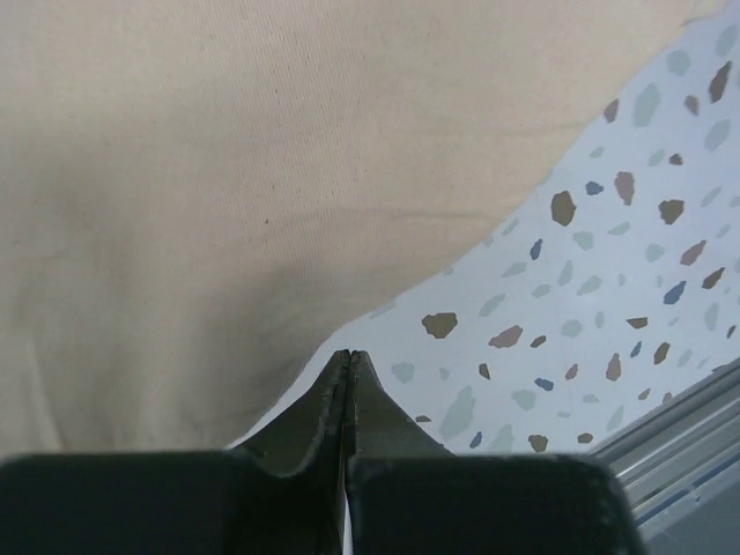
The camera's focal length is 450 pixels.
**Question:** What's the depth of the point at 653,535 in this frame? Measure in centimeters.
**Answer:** about 36.2 cm

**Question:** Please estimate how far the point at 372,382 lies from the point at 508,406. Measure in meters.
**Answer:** about 0.175 m

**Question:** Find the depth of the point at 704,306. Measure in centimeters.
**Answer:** about 29.4 cm

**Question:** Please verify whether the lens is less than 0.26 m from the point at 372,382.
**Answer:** yep

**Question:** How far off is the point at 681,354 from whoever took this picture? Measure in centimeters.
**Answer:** about 30.2 cm

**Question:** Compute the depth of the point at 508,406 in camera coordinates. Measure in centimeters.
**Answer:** about 26.2 cm

